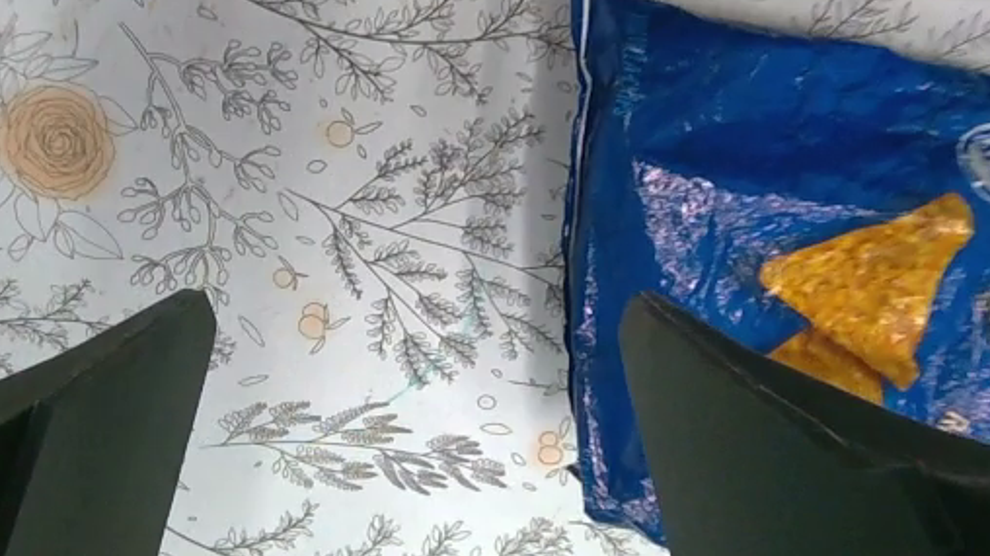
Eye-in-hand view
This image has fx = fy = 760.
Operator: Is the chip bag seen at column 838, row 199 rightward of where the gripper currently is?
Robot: yes
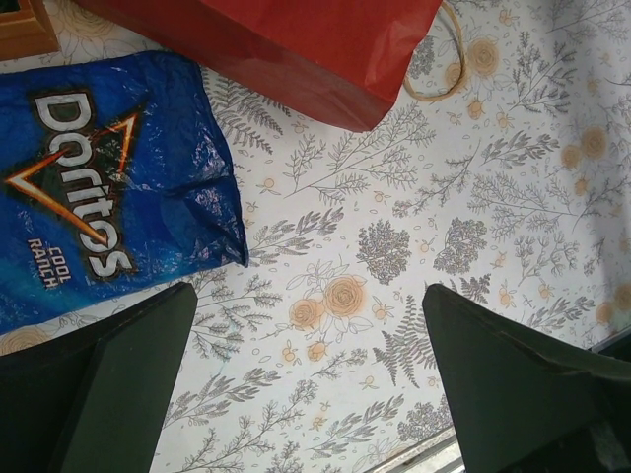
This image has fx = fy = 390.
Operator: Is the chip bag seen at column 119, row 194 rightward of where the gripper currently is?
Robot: no
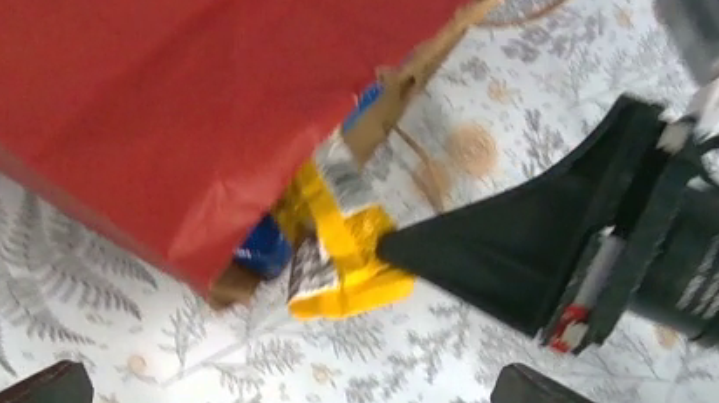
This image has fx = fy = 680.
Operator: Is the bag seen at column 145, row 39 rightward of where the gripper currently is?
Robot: no
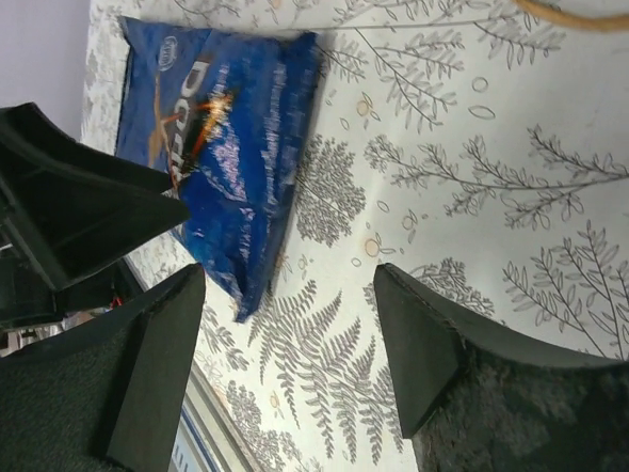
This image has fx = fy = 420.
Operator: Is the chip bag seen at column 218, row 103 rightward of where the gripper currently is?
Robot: no
